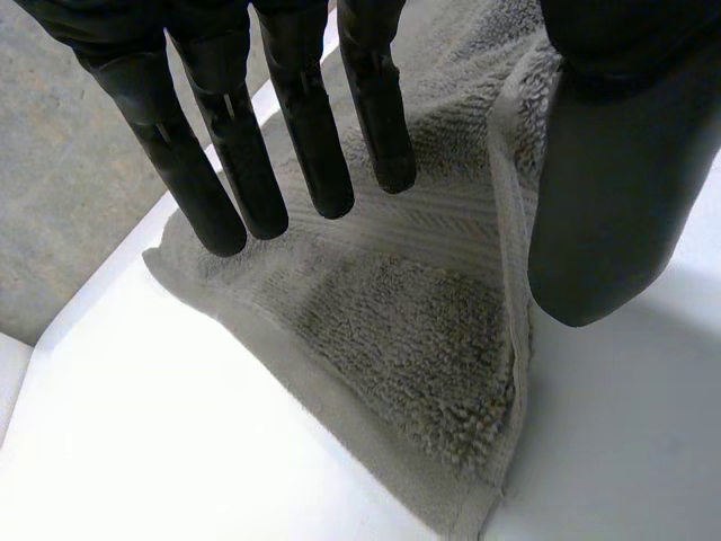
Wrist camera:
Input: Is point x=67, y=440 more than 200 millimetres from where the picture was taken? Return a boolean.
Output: true
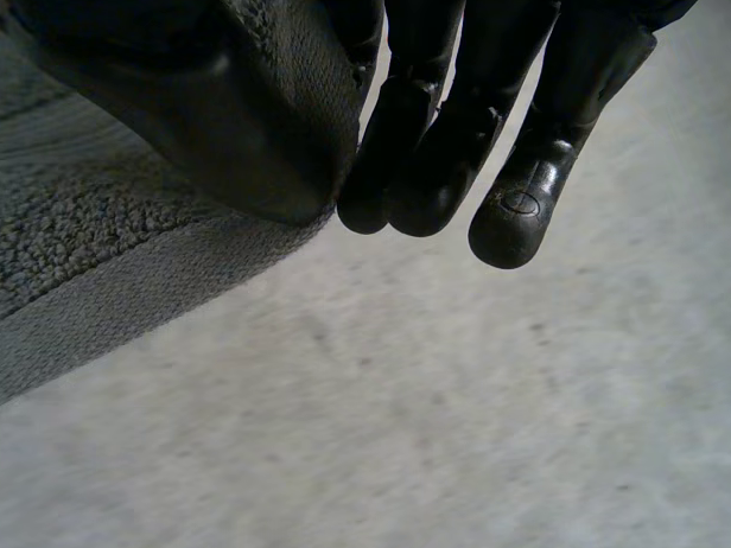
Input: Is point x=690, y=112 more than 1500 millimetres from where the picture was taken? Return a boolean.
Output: false
